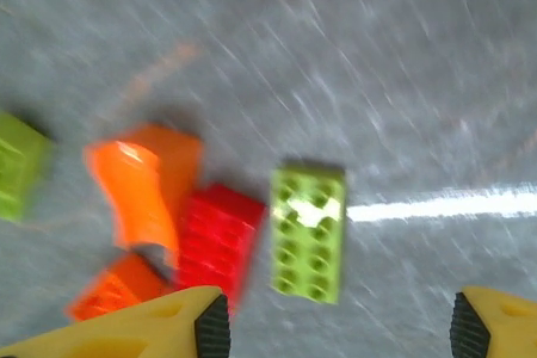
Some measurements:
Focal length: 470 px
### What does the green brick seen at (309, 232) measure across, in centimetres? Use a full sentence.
To fit around the green brick seen at (309, 232), the fingers should spread 3.3 centimetres.

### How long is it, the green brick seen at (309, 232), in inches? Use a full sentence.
End to end, the green brick seen at (309, 232) spans about 2.6 inches.

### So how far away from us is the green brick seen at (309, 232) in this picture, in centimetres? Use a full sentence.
The distance between the lens and the green brick seen at (309, 232) is 20.6 centimetres.

